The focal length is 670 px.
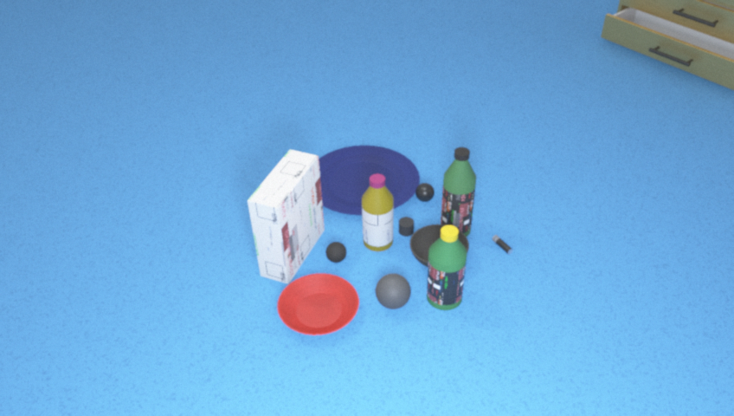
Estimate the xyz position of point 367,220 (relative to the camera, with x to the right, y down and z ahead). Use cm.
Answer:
(0.1, 2.5, 133.5)

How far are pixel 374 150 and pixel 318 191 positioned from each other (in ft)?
1.064

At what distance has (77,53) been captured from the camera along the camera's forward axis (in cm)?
208.2

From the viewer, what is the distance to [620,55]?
2002mm

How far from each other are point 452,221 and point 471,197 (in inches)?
2.69

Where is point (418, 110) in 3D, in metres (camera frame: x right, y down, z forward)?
(0.138, -0.260, 1.789)

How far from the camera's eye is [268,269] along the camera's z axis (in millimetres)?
1310

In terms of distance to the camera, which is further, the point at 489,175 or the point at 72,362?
the point at 489,175

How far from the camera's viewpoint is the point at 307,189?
1295 mm

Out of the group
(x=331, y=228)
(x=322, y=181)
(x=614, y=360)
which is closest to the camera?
(x=614, y=360)

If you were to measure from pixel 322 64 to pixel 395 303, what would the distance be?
0.996m

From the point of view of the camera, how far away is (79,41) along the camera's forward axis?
214.7 centimetres

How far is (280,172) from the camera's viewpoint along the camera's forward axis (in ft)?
4.154

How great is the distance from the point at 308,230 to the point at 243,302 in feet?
0.630

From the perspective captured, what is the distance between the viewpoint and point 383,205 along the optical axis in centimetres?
130.6

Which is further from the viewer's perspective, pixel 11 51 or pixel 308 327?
pixel 11 51

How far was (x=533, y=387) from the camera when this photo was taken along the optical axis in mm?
1122
